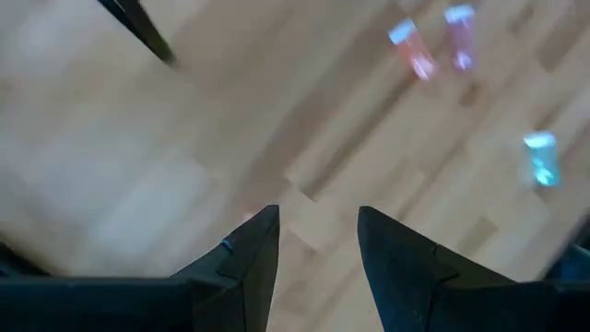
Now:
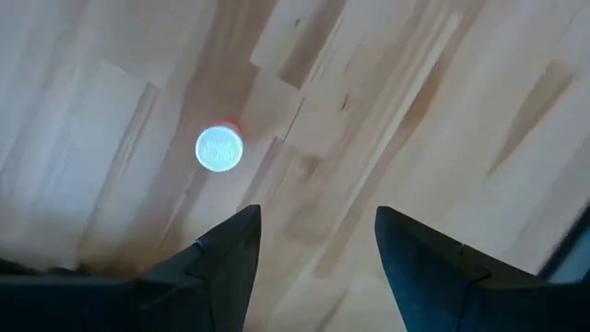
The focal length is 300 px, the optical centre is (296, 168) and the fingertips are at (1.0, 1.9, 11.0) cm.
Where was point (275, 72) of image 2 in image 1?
[300, 187]
